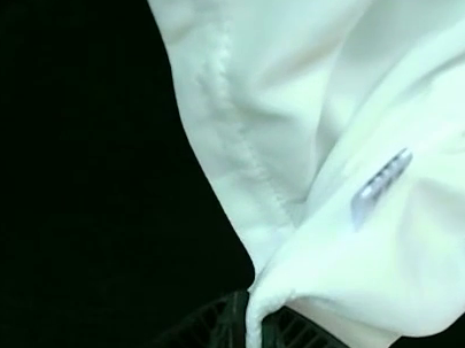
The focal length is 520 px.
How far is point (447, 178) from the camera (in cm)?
14.2
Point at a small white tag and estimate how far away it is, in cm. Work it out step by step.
Position in the image: (373, 188)
Edges: (352, 216), (407, 148)
Span in the image = √((407 - 352)² + (216 - 148)²) = 87 px
Actual span ≈ 2.3 cm
Depth = focal length · actual span / span in the image = 520 · 2.3 / 87 = 13.7 cm
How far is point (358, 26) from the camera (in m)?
0.14
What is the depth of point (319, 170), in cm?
14.6
